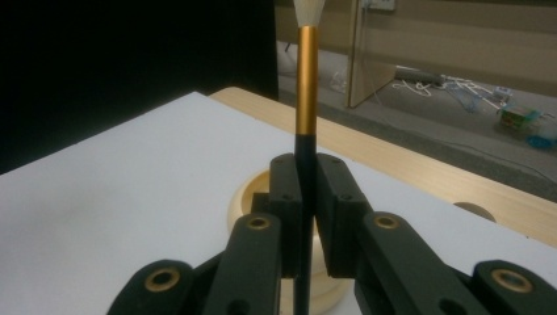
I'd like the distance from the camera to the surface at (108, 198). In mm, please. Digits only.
376
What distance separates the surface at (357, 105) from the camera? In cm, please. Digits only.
190.9
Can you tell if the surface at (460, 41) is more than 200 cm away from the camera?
nope
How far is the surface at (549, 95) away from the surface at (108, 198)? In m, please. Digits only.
1.628
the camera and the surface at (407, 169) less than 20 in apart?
yep
